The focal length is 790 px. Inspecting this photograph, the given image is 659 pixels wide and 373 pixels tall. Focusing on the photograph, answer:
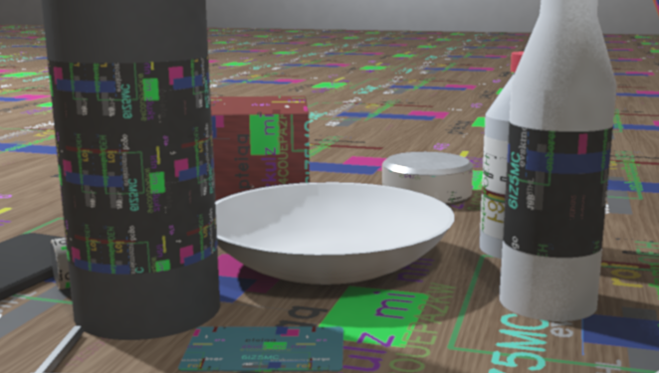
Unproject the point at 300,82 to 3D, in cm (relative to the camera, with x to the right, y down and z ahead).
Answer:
(-6.1, -21.8, 164.6)

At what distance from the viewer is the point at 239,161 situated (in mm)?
663

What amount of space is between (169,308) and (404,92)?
3.585ft

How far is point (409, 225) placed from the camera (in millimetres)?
594

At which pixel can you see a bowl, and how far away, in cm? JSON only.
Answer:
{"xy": [329, 230], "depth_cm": 61.8}

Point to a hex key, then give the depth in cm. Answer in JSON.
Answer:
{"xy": [53, 362], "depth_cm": 41.0}

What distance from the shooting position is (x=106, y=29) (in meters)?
0.404

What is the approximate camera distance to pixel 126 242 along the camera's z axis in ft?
1.417

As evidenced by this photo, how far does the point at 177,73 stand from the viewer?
16.66 inches

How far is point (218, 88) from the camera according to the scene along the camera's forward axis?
1553 millimetres

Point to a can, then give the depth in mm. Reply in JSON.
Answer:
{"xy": [430, 175], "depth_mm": 699}

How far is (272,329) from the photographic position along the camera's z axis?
0.456 m

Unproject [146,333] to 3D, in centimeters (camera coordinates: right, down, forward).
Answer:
(-10.3, 8.3, 44.6)

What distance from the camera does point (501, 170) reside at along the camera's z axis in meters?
0.559

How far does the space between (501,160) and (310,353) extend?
21.7 cm

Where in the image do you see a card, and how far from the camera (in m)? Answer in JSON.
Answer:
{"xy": [265, 349], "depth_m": 0.431}
